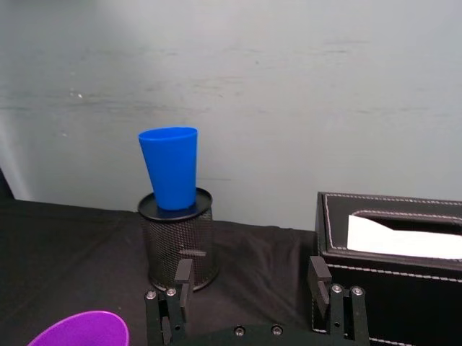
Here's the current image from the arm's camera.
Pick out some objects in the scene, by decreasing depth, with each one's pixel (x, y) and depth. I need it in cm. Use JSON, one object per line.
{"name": "black mesh pen holder", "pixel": [170, 236], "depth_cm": 29.1}
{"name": "blue plastic cup", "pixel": [170, 153], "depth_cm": 27.8}
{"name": "black leather tissue box", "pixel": [411, 300], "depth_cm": 22.4}
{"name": "purple cup", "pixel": [96, 328], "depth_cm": 20.1}

